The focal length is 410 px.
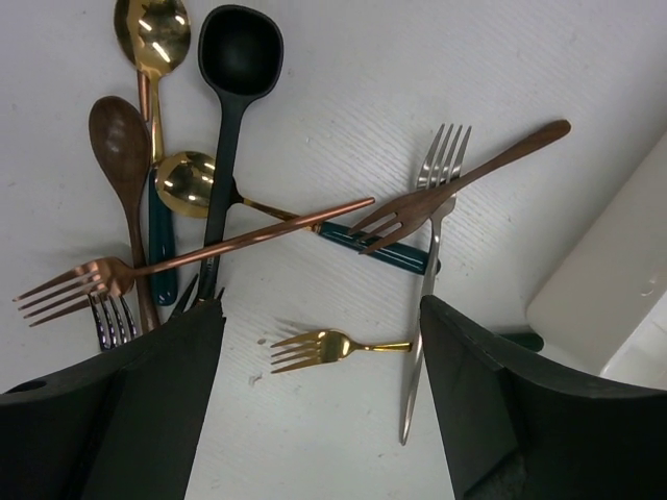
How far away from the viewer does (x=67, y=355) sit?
266 mm

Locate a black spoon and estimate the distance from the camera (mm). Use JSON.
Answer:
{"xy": [239, 63], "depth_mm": 227}

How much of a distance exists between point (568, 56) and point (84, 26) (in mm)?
296

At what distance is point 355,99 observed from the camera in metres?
0.26

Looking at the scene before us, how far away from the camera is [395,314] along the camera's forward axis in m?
0.28

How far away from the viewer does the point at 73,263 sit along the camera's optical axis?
0.26 meters

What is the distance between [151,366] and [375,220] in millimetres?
189

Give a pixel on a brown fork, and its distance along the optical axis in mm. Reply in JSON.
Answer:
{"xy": [459, 188], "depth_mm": 261}

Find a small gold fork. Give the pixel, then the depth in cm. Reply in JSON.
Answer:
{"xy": [323, 347], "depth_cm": 28.0}

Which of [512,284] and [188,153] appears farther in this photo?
[512,284]

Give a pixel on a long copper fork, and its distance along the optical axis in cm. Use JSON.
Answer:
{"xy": [235, 244], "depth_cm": 25.2}

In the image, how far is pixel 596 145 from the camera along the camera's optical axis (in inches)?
10.82

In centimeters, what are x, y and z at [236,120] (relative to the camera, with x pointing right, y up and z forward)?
(-5.6, 7.5, 23.3)

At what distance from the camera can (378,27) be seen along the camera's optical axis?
24.9 cm

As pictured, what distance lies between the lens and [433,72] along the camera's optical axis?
256 mm

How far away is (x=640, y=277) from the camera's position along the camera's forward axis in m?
0.23

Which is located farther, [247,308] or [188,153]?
[247,308]

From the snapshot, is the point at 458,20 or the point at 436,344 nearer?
the point at 436,344

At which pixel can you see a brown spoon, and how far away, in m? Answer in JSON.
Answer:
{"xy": [120, 136], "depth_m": 0.232}

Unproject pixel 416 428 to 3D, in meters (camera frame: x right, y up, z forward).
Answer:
(0.059, -0.129, 0.300)

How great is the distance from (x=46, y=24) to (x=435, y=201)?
0.25m

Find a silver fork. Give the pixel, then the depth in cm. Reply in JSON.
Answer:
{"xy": [434, 261], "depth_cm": 26.9}

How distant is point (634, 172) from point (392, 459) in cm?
26.7
